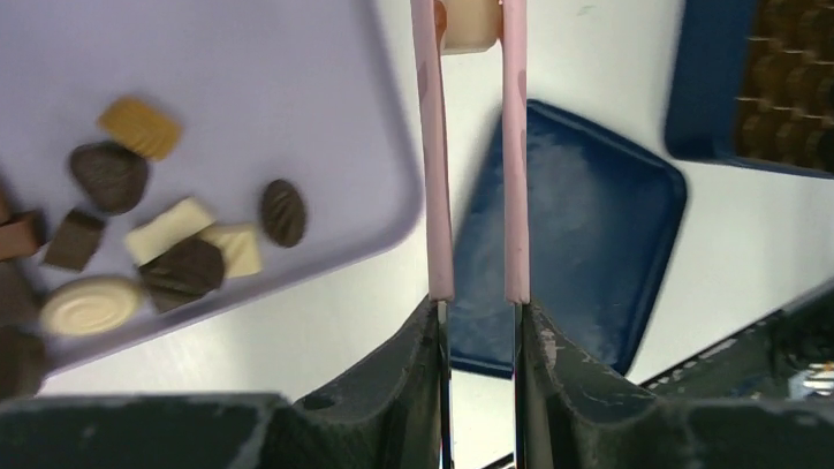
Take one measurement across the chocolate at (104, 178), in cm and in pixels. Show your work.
True size ≈ 2.7 cm
Edge pixels: (93, 202), (121, 146)
Size in pixels = √((121 - 93)² + (202 - 146)²) = 63 px
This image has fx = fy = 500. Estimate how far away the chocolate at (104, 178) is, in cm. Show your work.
Depth = focal length · true size / size in pixels = 500 · 2.7 / 63 = 21.4 cm
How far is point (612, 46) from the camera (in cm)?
35.2
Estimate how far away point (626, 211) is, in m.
0.39
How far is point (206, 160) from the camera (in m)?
0.25
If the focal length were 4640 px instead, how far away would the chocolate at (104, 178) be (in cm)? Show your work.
Depth = focal length · true size / size in pixels = 4640 · 2.7 / 63 = 198.9 cm
